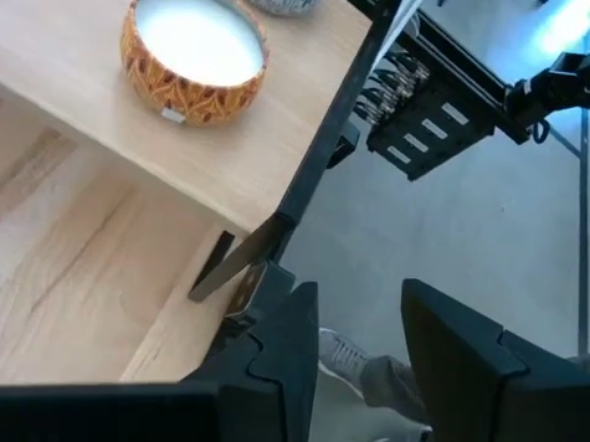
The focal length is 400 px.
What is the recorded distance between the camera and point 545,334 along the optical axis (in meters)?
1.75

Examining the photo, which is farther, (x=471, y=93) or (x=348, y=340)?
(x=348, y=340)

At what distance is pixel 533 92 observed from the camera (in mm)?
549

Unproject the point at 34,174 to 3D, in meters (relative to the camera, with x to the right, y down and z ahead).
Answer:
(-0.189, -0.034, 0.302)

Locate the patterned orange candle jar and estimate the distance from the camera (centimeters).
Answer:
(195, 57), 17.6 centimeters

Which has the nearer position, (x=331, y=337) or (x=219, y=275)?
(x=219, y=275)

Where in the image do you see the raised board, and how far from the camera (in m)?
(106,114), 0.185 m

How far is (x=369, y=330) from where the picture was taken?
1.37 metres

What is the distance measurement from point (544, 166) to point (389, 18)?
2461 mm

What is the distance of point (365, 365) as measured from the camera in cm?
122.0

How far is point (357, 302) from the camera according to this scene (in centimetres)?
139.2

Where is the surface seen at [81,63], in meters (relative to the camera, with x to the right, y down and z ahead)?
(-0.097, -0.072, 0.189)

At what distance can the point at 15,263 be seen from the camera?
27.8 cm

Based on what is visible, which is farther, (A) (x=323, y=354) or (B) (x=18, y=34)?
(A) (x=323, y=354)

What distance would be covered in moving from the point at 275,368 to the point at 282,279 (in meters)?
0.24

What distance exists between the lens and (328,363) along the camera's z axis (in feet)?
3.98

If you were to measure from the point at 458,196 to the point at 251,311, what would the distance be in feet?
5.75

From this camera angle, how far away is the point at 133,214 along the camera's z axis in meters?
0.32

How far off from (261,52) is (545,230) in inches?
90.35
